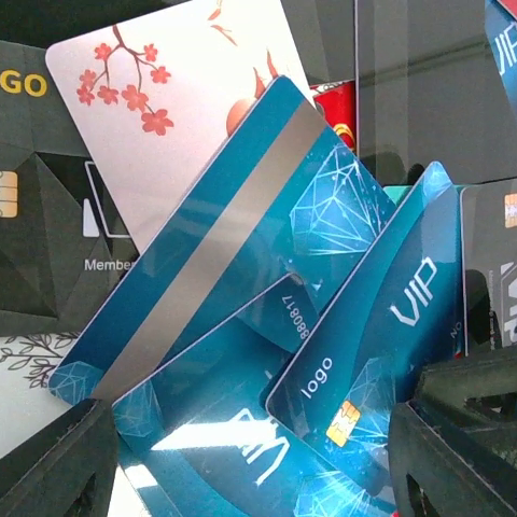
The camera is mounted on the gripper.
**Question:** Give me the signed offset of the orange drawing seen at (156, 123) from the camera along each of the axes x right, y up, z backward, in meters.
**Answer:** [-0.019, 0.028, -0.098]

